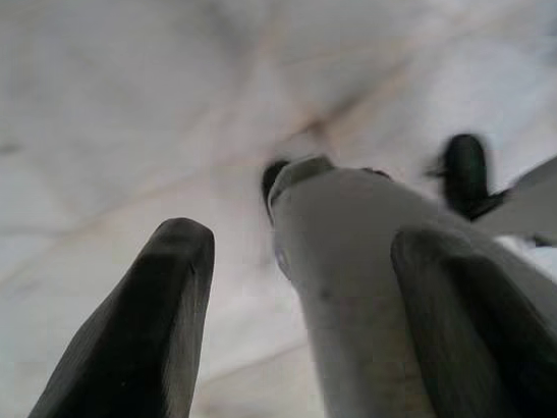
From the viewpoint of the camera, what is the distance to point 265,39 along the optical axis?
58.9 centimetres

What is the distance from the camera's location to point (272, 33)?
588 mm

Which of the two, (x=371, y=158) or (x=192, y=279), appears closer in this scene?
(x=192, y=279)

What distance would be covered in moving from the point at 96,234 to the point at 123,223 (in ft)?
0.158

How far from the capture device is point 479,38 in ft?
1.979

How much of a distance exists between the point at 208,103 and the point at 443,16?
1.187ft

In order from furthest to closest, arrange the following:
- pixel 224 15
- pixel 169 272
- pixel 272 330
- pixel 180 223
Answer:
pixel 272 330
pixel 224 15
pixel 180 223
pixel 169 272

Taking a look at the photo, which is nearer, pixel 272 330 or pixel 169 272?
pixel 169 272

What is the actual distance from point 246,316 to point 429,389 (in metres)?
0.611

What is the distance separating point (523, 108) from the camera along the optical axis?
627mm

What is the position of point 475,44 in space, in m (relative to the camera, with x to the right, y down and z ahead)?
(0.288, -0.241, 0.604)

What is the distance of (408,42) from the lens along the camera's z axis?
59.9 centimetres

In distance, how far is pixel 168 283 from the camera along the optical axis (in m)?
0.068

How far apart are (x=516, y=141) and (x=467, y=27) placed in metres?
0.189

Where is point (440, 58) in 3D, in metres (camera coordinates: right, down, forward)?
(0.238, -0.220, 0.605)

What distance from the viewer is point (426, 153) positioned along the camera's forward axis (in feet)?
2.076

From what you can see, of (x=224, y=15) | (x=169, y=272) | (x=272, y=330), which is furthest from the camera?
(x=272, y=330)

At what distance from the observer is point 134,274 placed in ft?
0.229

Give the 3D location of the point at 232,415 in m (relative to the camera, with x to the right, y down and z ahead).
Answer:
(-0.079, 0.354, 0.700)

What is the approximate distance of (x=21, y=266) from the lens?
2.145 feet

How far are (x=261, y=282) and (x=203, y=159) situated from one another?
0.214 metres

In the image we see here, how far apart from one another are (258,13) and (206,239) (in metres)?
0.565

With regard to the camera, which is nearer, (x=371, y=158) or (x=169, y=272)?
(x=169, y=272)
